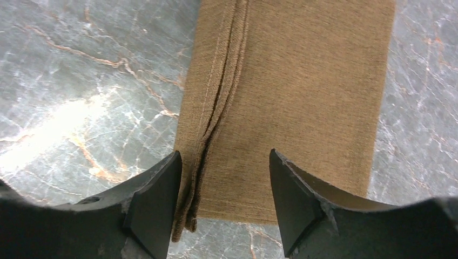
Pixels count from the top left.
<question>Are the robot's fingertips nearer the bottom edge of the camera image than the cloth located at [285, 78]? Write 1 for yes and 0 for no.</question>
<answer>1</answer>
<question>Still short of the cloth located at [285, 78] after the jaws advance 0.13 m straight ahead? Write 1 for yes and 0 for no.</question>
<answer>0</answer>
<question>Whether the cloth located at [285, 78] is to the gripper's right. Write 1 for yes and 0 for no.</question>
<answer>1</answer>
